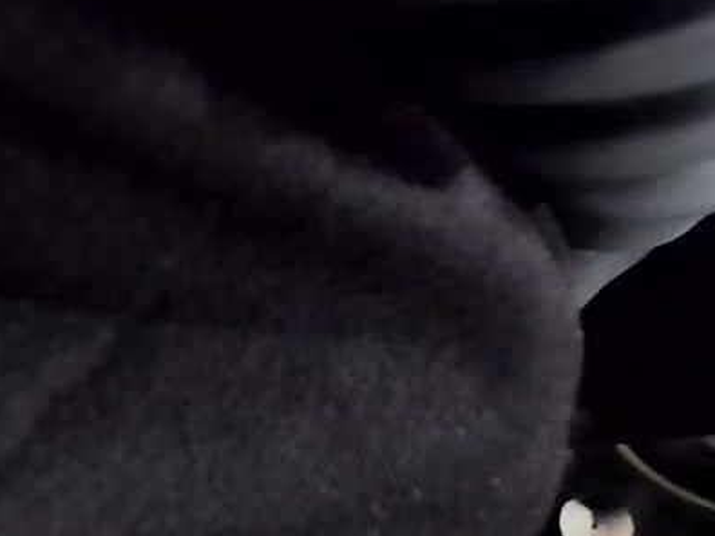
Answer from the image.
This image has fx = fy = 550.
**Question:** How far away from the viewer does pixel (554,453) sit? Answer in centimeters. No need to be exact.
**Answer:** 9 cm

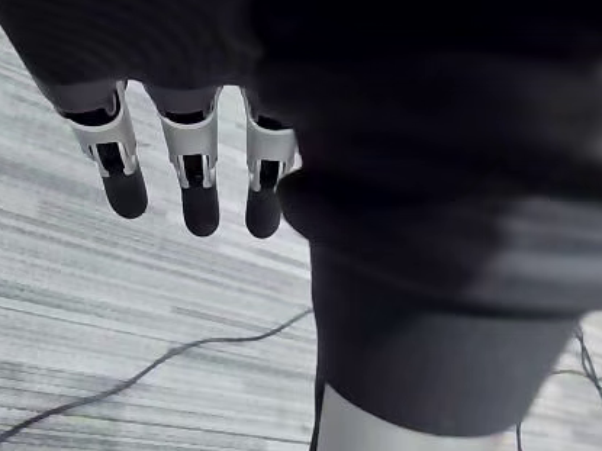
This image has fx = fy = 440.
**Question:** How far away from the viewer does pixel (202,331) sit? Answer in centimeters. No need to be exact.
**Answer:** 69 cm

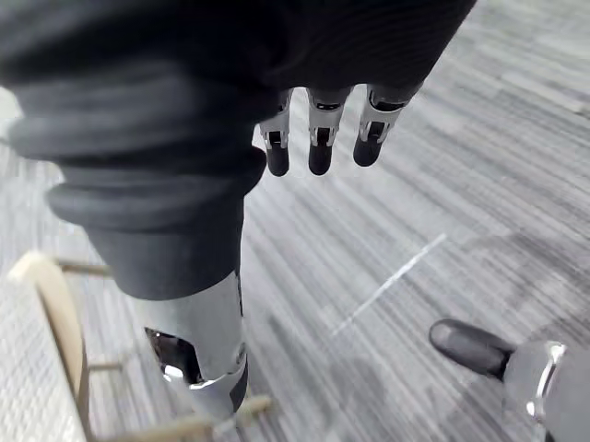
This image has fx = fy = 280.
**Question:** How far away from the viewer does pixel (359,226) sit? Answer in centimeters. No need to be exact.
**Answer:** 64 cm

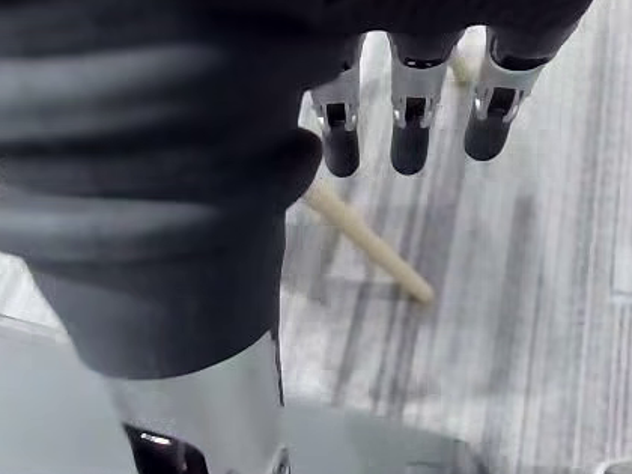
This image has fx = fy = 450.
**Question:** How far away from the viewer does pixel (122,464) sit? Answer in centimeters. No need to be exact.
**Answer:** 20 cm

